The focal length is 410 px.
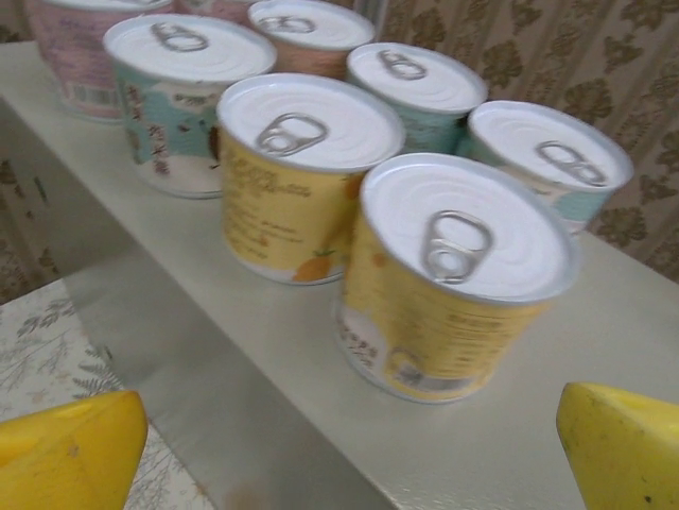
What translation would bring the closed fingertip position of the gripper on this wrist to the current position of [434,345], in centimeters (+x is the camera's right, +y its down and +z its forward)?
(2.7, -0.6, 3.7)

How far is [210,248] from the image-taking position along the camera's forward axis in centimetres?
18.9

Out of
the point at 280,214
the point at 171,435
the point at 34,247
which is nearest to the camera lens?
the point at 280,214

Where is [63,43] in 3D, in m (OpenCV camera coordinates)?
(-0.145, -0.110, 0.212)

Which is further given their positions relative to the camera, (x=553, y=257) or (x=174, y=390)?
(x=174, y=390)

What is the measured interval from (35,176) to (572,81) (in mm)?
649

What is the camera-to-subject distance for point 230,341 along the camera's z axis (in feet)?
0.526

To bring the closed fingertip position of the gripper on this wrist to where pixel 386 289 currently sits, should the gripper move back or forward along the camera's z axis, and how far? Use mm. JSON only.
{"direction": "forward", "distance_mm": 39}

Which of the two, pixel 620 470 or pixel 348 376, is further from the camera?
pixel 348 376

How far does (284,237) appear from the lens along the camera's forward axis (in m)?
0.164

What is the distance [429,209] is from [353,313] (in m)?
0.046

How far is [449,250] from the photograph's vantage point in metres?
0.128

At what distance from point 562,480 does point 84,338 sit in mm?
545

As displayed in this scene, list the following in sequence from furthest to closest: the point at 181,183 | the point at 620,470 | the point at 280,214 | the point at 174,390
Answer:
the point at 174,390 > the point at 181,183 > the point at 280,214 > the point at 620,470

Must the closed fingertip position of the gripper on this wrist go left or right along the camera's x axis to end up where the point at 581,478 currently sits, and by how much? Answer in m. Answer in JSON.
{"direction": "right", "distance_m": 0.048}

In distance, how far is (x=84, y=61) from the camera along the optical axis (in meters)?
0.218

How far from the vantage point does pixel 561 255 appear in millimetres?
136

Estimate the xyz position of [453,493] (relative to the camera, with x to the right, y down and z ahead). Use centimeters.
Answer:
(3.6, 7.8, 13.5)

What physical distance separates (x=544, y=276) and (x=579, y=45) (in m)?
0.588

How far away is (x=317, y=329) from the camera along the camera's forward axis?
17.0cm

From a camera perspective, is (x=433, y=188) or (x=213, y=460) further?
(x=213, y=460)

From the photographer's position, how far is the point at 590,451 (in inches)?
3.25

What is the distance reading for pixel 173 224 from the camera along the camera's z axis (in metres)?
0.195

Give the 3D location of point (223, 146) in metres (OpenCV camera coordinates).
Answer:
(-0.046, -0.042, 0.158)

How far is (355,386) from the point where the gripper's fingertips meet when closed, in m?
0.064

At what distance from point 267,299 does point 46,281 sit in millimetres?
549

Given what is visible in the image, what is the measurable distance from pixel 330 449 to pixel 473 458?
5.1 cm
